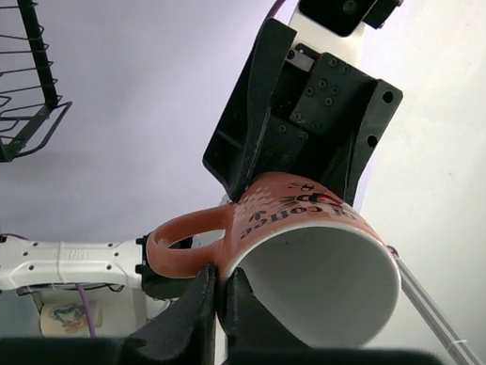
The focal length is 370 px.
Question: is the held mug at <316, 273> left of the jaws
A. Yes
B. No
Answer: B. No

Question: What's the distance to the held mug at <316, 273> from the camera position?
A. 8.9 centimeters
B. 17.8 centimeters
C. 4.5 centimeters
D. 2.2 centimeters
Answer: B. 17.8 centimeters

